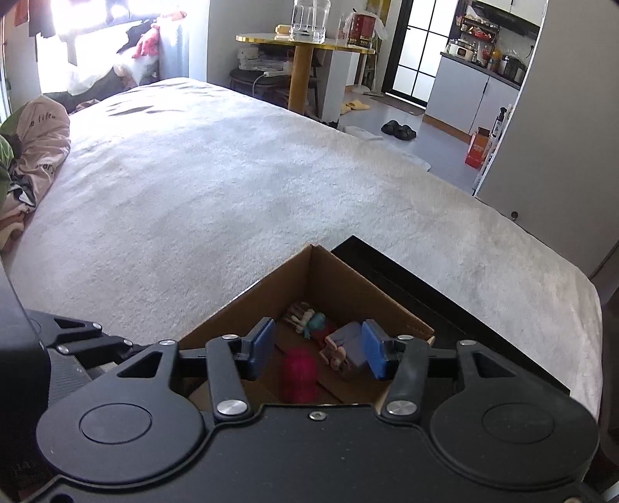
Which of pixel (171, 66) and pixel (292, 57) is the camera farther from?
pixel (171, 66)
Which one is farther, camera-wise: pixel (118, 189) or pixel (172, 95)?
pixel (172, 95)
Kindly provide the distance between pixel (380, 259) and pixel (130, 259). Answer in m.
0.35 m
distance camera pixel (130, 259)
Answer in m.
0.35 m
